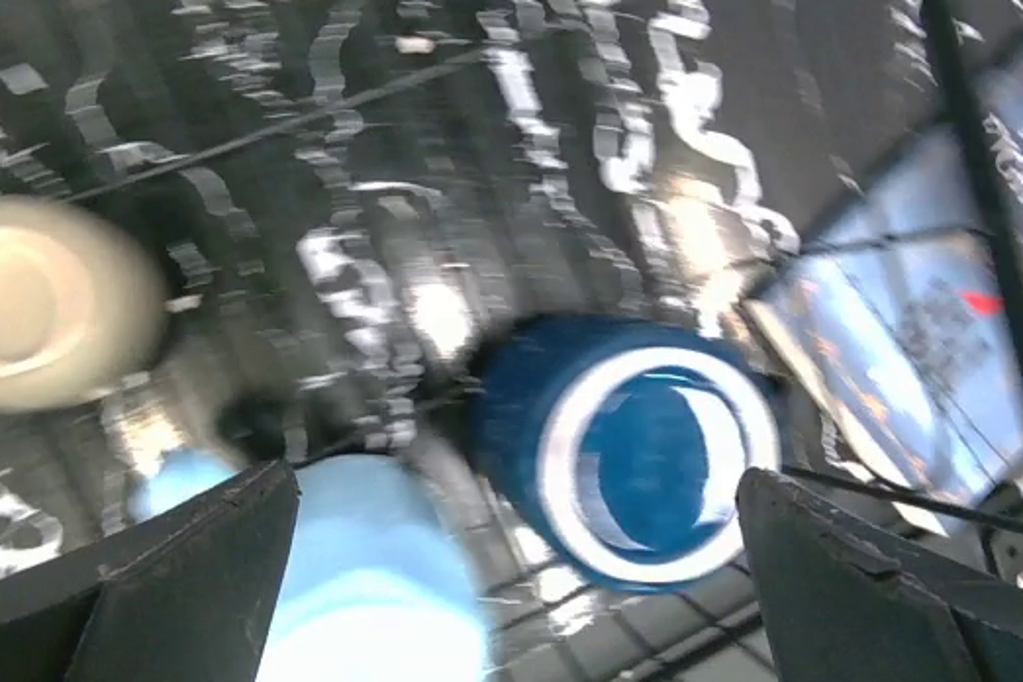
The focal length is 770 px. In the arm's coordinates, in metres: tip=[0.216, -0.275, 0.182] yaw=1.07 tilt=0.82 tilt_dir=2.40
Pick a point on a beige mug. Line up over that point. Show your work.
Beige mug: pixel (18, 306)
Spot straight below the gripper: (419, 400)
Offset right in the image: about -0.119 m
Offset up in the image: about 0.035 m
Image right, in the arm's axes = (cos(yaw), sin(yaw)) = (cos(1.07), sin(1.07)) = (0.480, 0.877)
Image up, in the arm's axes = (-sin(yaw), cos(yaw)) = (-0.877, 0.480)
Move = offset right * image right + offset up * image up = -0.119 * (0.480, 0.877) + 0.035 * (-0.877, 0.480) = (-0.088, -0.088) m
New position = tip + move = (0.216, -0.275) + (-0.088, -0.088) = (0.128, -0.363) m
Length of the move = sqrt((-0.088)^2 + (-0.088)^2) = 0.124 m
Lined up before the move (within 0.02 m)? 0.124 >= 0.02, so no
